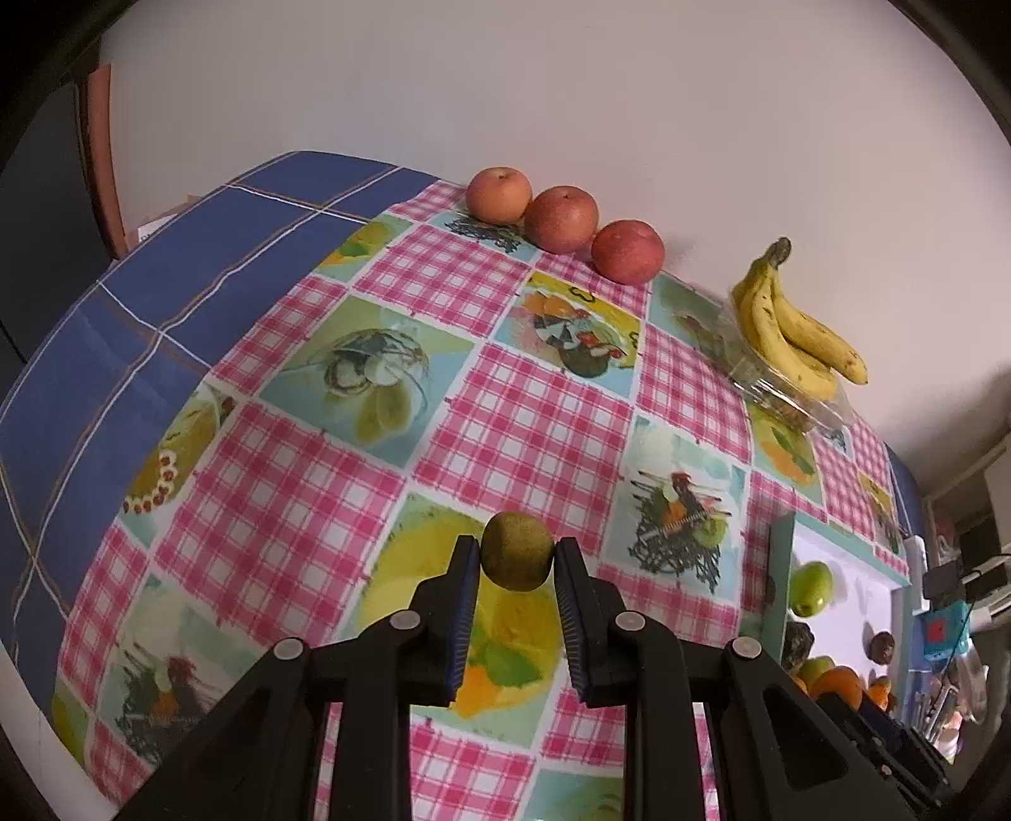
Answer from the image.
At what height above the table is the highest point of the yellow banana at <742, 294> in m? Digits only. 0.139
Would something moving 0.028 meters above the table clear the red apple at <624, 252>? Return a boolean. False
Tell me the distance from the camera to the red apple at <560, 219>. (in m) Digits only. 0.337
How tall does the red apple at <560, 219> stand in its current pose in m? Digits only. 0.063
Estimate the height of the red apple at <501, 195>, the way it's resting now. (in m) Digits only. 0.055
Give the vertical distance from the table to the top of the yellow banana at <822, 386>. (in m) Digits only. 0.092
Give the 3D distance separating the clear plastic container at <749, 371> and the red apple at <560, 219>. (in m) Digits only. 0.236
